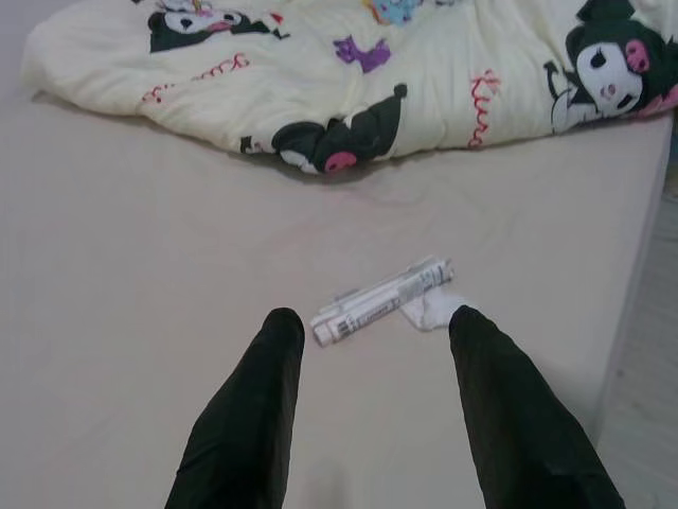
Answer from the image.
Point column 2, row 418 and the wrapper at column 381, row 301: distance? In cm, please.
32.9 centimetres.

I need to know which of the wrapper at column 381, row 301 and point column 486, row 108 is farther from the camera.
Point column 486, row 108.

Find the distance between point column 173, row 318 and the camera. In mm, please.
401 millimetres.

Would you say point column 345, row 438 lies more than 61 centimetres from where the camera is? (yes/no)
No.

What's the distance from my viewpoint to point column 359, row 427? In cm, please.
33.8 centimetres.

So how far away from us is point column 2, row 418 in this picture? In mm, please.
349 millimetres.

